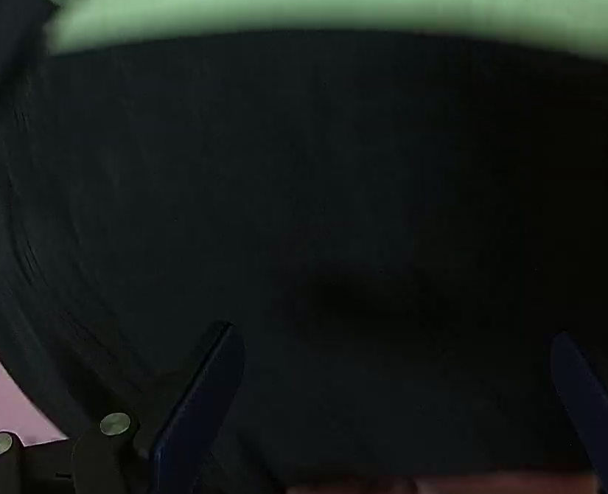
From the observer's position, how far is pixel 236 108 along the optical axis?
0.637 ft

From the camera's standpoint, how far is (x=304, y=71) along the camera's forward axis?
0.578 feet

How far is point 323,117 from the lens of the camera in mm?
181

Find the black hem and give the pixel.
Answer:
(416, 461)

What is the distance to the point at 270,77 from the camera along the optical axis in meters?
0.18
